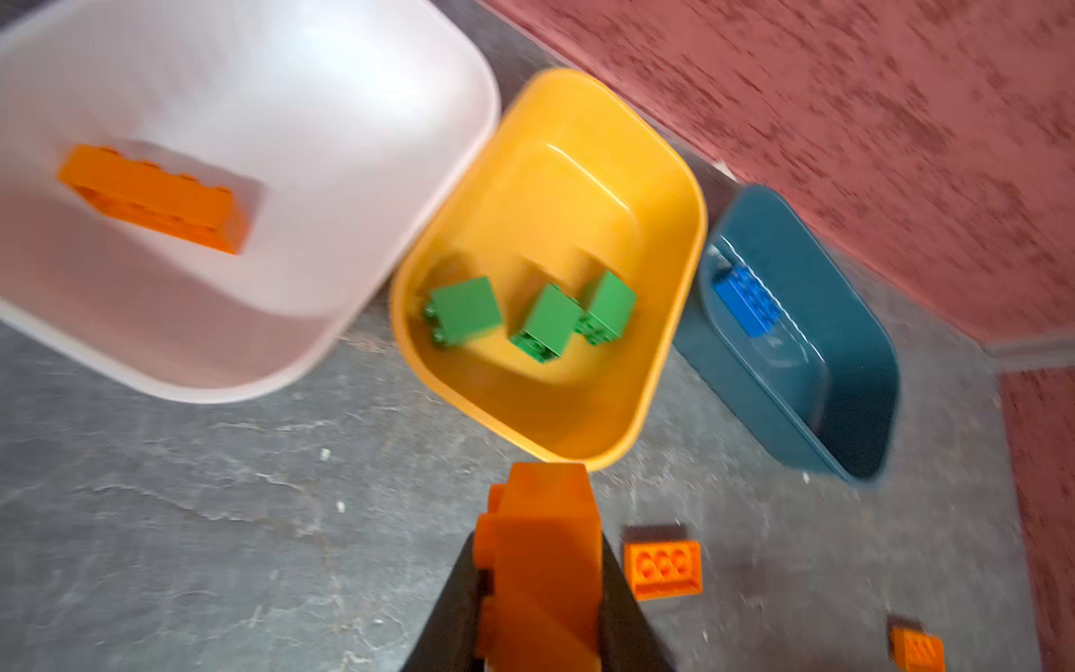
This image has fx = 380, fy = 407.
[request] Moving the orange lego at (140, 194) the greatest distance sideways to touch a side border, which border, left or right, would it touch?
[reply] right
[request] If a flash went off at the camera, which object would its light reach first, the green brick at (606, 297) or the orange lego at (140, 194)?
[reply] the orange lego
